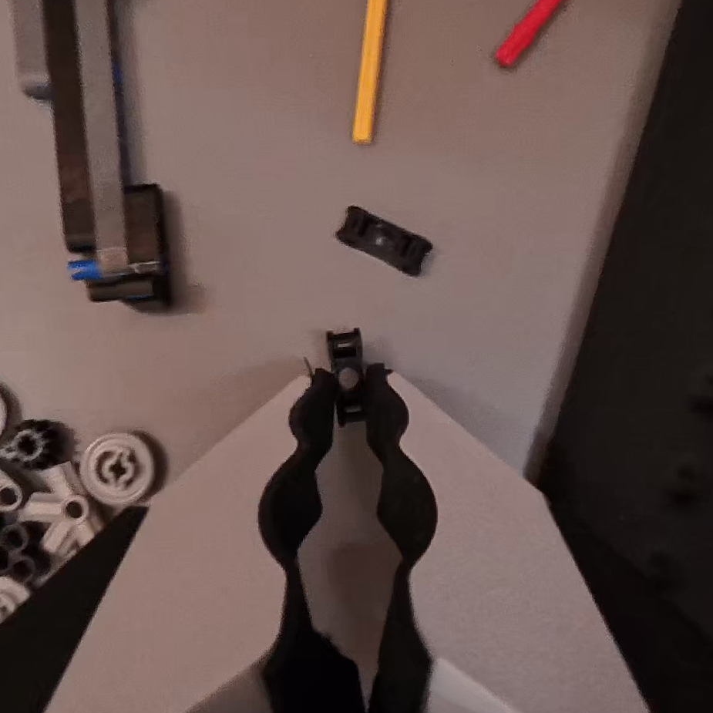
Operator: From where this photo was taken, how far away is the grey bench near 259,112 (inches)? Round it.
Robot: 7
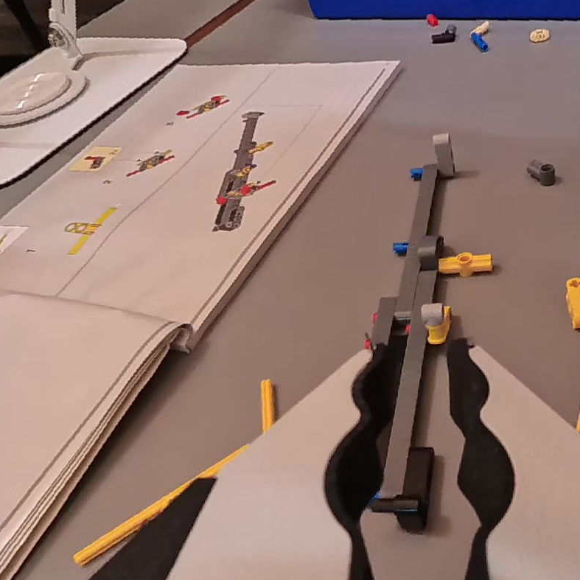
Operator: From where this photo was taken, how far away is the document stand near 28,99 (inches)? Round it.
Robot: 22
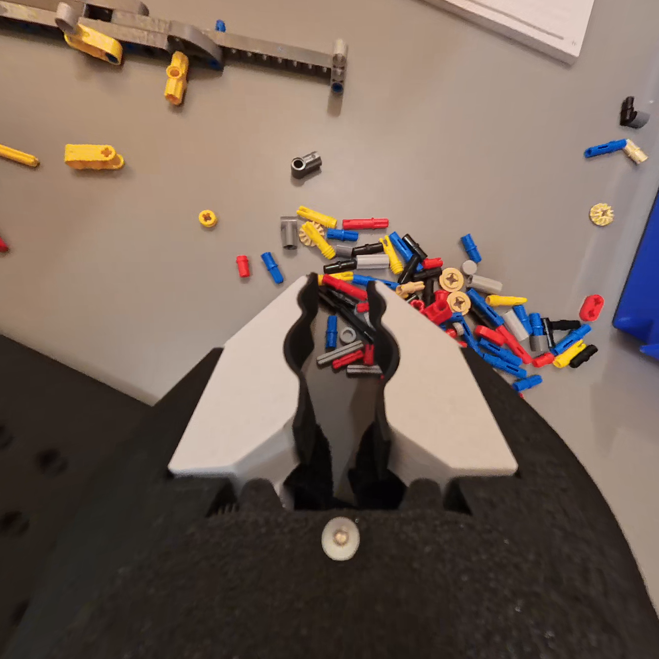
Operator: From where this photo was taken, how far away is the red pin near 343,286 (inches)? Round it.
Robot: 6
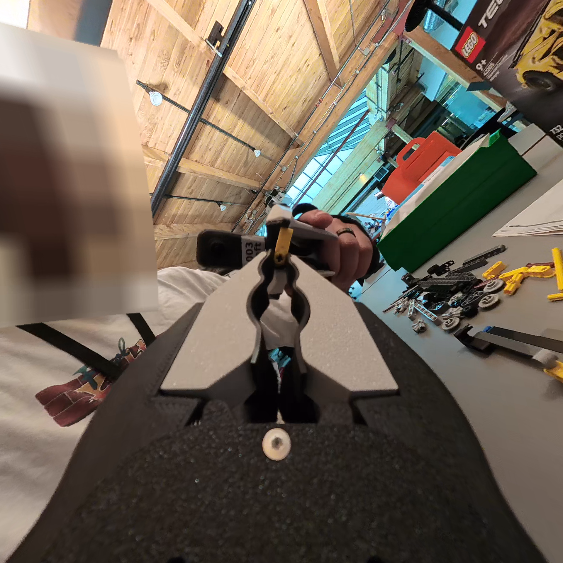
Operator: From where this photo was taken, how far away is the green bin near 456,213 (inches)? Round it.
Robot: 18
